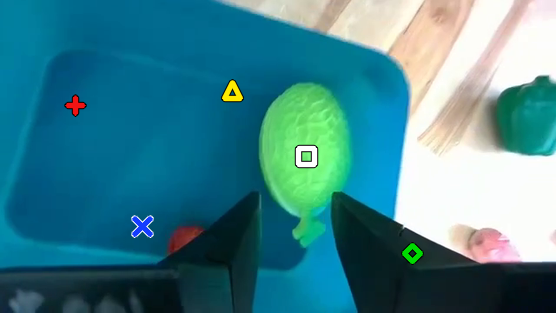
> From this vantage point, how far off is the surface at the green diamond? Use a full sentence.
From the lens, the surface at the green diamond is about 62 millimeters away.
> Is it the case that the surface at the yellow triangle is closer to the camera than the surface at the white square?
no
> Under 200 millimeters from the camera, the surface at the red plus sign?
yes
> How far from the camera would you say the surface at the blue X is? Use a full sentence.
From the viewpoint of this photo, the surface at the blue X is 155 millimeters away.
